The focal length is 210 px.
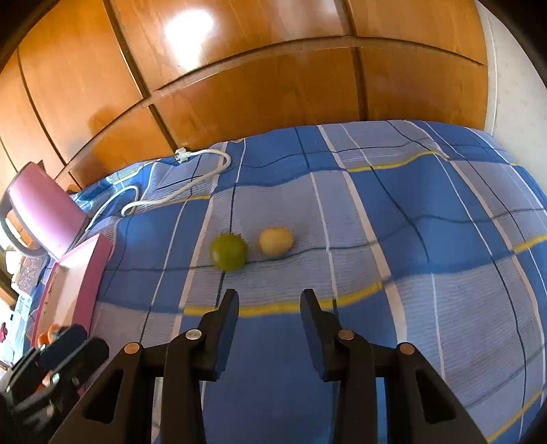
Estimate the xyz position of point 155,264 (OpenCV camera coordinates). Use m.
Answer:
(-0.131, 0.029, 0.215)

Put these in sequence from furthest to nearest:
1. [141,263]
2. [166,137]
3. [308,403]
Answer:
[166,137] > [141,263] > [308,403]

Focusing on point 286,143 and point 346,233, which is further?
point 286,143

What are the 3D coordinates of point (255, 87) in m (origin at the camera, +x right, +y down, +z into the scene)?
(-0.023, -0.264, 0.299)

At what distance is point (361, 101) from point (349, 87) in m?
0.037

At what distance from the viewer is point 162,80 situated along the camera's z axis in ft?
0.886

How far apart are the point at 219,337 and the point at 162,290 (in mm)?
145

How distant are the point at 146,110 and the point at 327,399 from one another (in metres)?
0.505

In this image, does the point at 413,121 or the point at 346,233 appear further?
the point at 413,121

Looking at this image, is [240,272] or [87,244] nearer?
[240,272]

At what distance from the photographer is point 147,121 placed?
333 millimetres

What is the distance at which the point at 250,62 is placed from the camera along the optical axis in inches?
10.27

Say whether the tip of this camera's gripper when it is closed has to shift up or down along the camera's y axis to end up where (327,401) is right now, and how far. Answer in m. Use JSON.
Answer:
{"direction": "down", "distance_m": 0.060}

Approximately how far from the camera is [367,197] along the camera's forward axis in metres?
0.194

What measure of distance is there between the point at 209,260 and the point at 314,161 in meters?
0.176

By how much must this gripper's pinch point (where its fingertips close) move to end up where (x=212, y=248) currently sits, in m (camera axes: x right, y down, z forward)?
(-0.049, -0.028, 0.046)

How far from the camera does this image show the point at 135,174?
0.397m

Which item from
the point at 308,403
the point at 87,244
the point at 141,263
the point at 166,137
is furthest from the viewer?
the point at 166,137

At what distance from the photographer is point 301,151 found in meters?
0.273

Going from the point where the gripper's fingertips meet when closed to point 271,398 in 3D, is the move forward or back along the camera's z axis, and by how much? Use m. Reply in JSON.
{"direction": "back", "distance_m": 0.024}

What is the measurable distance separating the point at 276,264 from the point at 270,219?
5.3 cm

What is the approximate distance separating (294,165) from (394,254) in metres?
0.168

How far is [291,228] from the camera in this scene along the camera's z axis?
194 mm

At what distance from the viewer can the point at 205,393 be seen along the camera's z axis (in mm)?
114

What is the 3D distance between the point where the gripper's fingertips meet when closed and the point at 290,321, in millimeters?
27

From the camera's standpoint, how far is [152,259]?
220 mm

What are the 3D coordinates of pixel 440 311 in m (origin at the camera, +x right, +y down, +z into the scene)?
(0.121, 0.052, 0.105)
